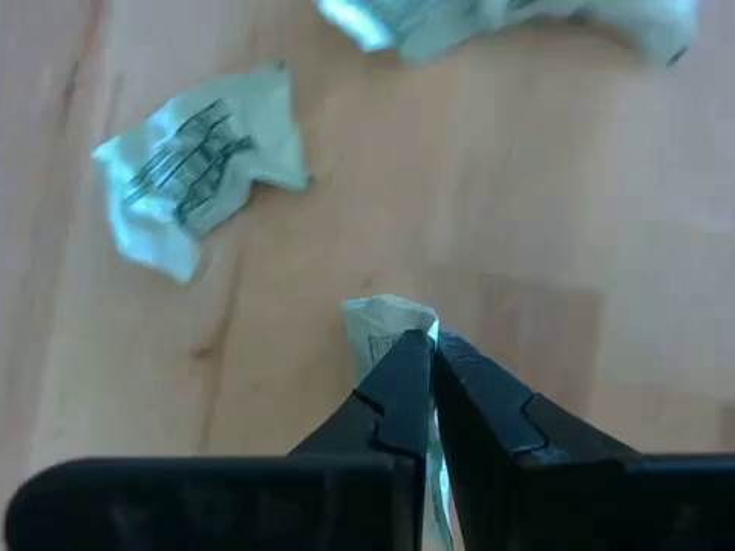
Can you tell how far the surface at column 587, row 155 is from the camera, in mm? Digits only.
114
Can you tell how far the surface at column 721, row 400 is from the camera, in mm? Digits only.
109
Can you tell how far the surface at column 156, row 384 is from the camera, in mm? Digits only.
124
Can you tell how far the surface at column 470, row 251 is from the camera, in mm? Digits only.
117
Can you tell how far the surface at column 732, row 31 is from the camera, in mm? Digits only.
111
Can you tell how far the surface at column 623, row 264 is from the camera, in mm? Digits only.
112
